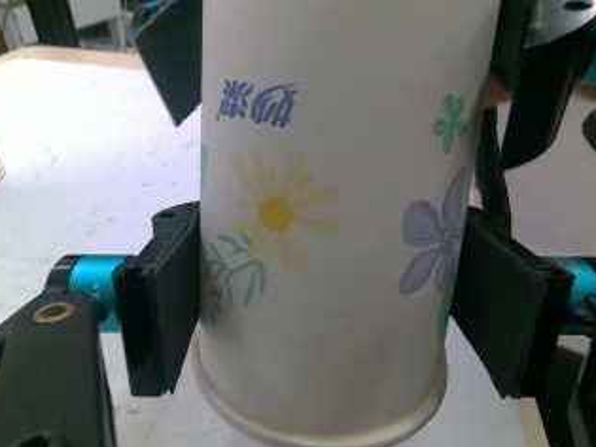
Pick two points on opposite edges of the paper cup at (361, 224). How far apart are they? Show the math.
Physical size ≈ 5.3 cm
Edge pixels: (201, 220), (462, 228)
Size in the image = √((462 - 201)² + (228 - 220)²) = 261 px
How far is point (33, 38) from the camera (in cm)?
186.3
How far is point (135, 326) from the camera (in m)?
0.07
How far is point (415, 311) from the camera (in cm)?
8.0
